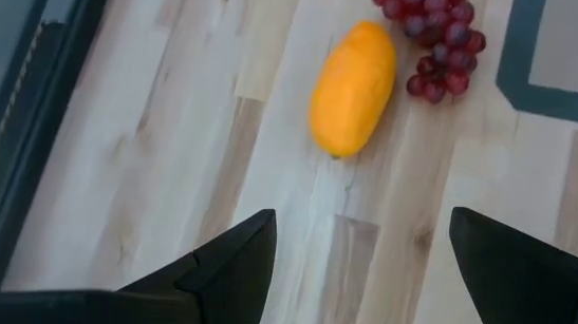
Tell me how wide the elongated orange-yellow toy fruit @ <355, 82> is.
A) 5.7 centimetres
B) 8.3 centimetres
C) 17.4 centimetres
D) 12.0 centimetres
A
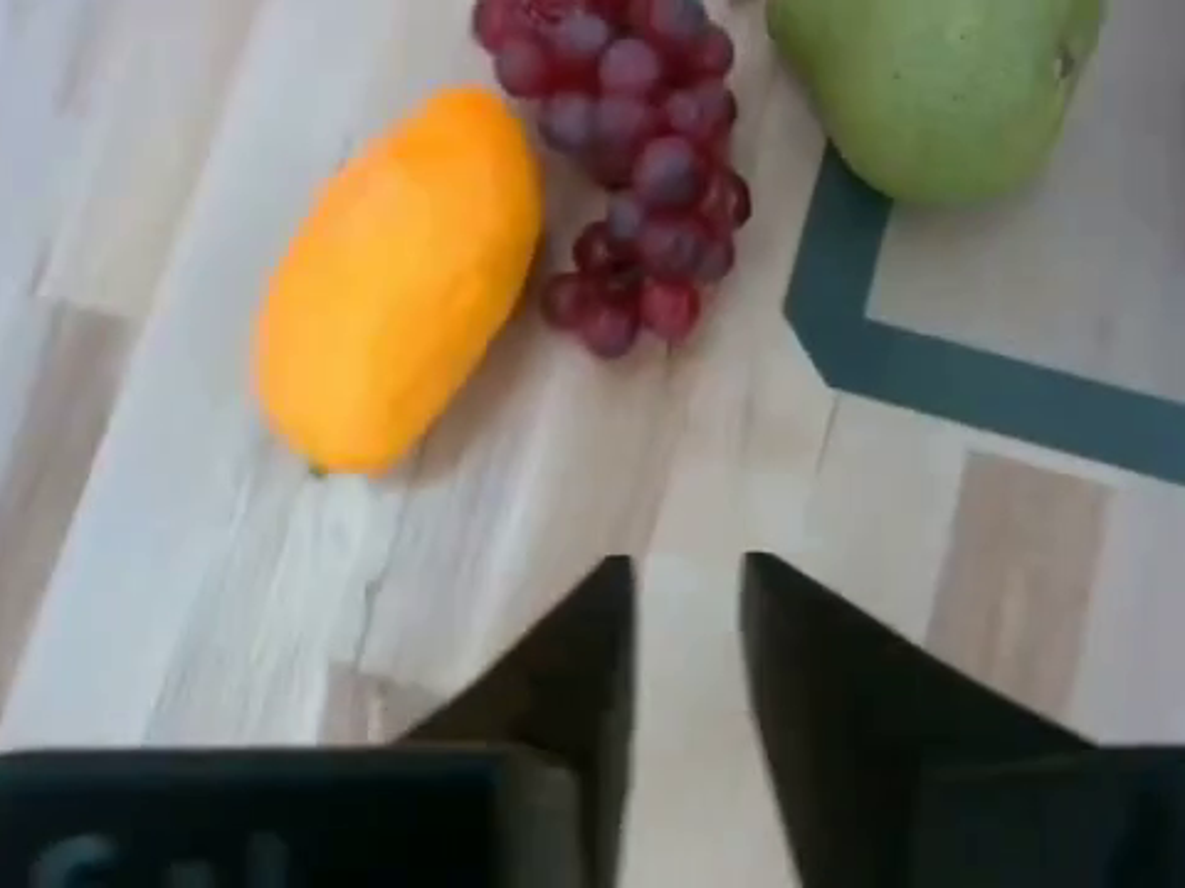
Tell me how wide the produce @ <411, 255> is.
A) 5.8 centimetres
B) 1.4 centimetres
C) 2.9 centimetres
A
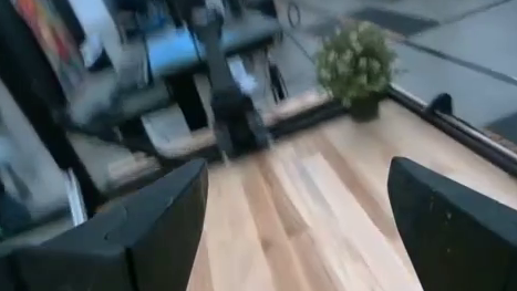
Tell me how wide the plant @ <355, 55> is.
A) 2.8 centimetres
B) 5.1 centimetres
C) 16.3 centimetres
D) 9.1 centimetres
C
